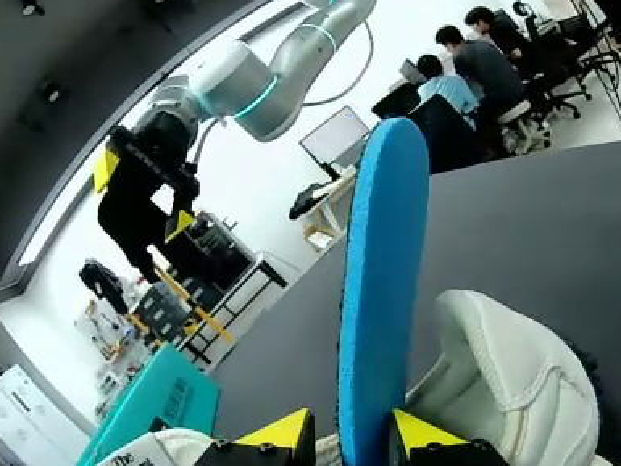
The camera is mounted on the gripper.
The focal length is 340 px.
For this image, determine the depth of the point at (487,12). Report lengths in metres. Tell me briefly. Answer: Around 2.27 m.
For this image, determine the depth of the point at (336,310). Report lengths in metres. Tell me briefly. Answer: Around 0.53 m.
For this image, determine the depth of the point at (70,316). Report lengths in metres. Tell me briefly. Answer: Around 2.94 m.
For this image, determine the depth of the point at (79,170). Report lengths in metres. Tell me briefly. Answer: Around 2.57 m.
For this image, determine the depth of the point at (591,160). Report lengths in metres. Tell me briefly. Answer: Around 0.29 m.
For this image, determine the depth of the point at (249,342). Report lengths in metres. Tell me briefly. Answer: Around 0.78 m.
